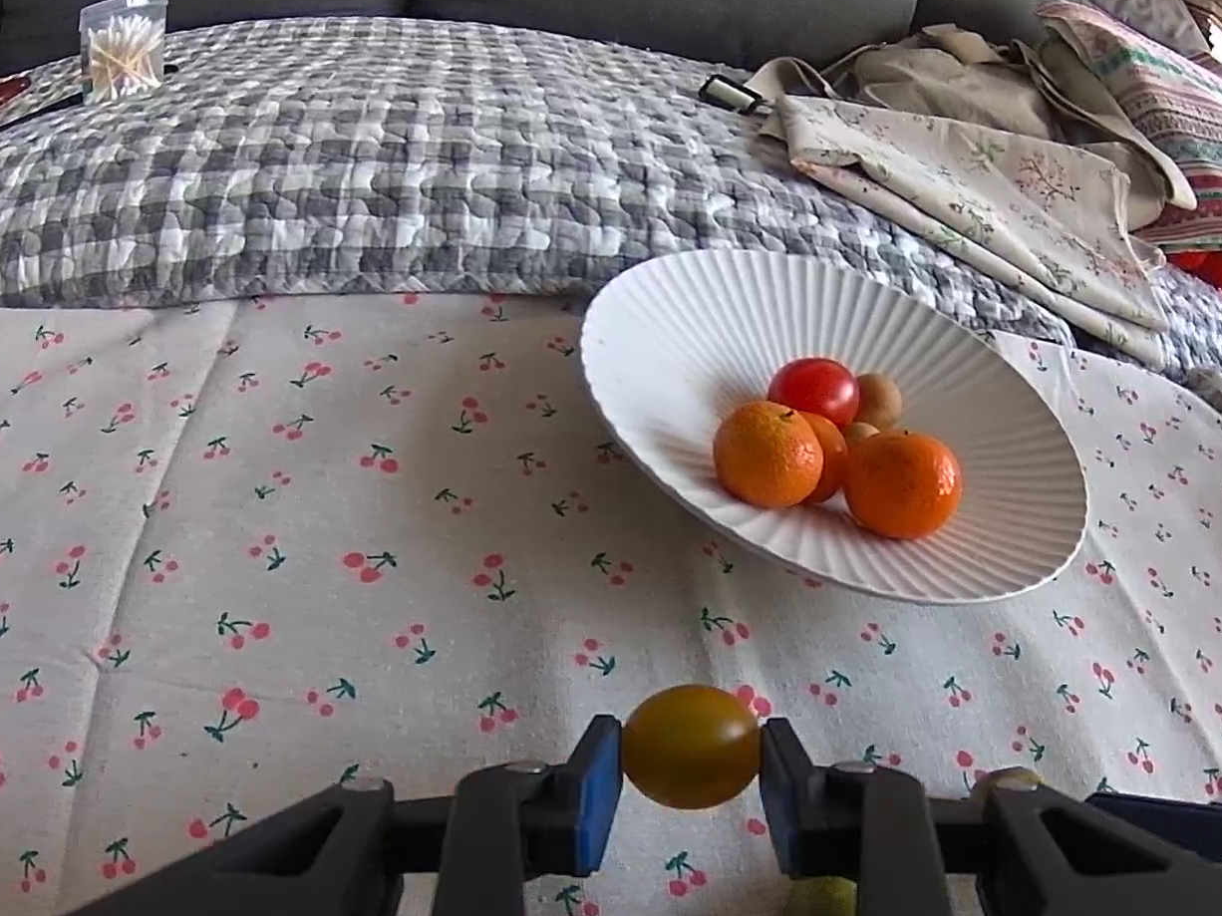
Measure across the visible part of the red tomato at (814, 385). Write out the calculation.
Real size ≈ 3.5 cm
Edge pixels: (778, 371), (858, 402)
Size in pixels = √((858 − 778)² + (402 − 371)²) = 86 px
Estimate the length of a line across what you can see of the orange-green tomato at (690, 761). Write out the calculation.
Real size ≈ 2.5 cm
Edge pixels: (690, 685), (690, 808)
Size in pixels = 808 − 685 = 123 px
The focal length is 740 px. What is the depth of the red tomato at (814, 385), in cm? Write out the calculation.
Distance from the camera = focal length × real size / size in pixels = 740 × 3.5 / 86 = 30.1 cm
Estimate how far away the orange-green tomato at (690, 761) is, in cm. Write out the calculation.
Distance from the camera = focal length × real size / size in pixels = 740 × 2.5 / 123 = 15.0 cm
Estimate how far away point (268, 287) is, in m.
0.291
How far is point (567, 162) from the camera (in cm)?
34.2
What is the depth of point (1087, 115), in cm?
53.9
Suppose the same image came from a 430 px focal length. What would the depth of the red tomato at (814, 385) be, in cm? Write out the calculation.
Distance from the camera = focal length × real size / size in pixels = 430 × 3.5 / 86 = 17.5 cm
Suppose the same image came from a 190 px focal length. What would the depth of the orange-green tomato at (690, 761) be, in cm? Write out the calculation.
Distance from the camera = focal length × real size / size in pixels = 190 × 2.5 / 123 = 3.9 cm
